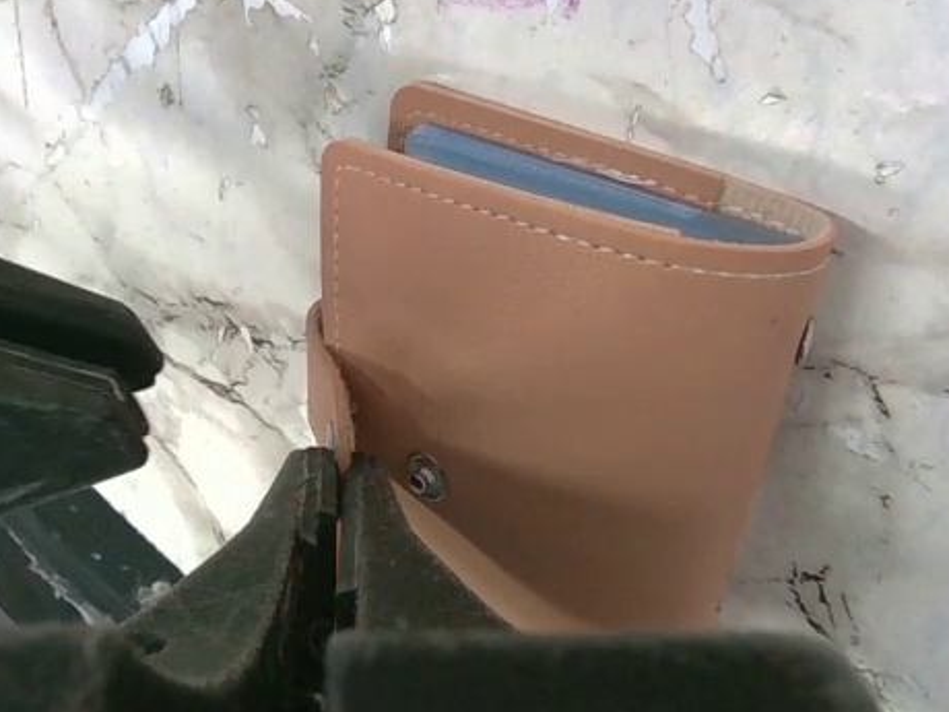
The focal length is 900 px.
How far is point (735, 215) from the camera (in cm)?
12.4
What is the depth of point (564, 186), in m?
0.13
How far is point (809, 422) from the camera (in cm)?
12.8
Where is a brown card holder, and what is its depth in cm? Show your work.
Location: (555, 343)
Edge pixels: (319, 303), (769, 449)
Size in the image = sqrt((769 - 319)**2 + (449 - 303)**2) = 473 px
True size ~ 7.1 cm
Depth = focal length * true size / size in the image = 900 * 7.1 / 473 = 13.5 cm
